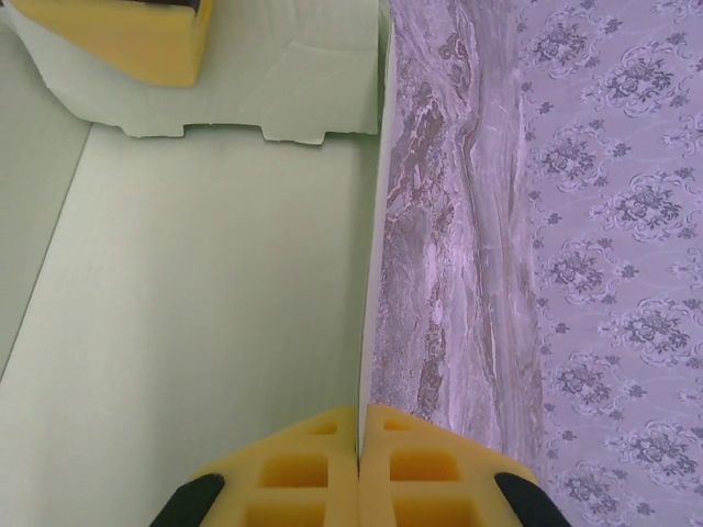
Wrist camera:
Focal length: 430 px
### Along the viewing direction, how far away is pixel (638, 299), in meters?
0.403 meters

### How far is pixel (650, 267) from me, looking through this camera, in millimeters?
395 millimeters

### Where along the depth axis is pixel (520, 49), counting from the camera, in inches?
17.4 inches

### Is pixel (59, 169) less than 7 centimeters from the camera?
no

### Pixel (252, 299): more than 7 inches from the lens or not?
no

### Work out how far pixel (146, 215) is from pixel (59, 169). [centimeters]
2.8 centimeters

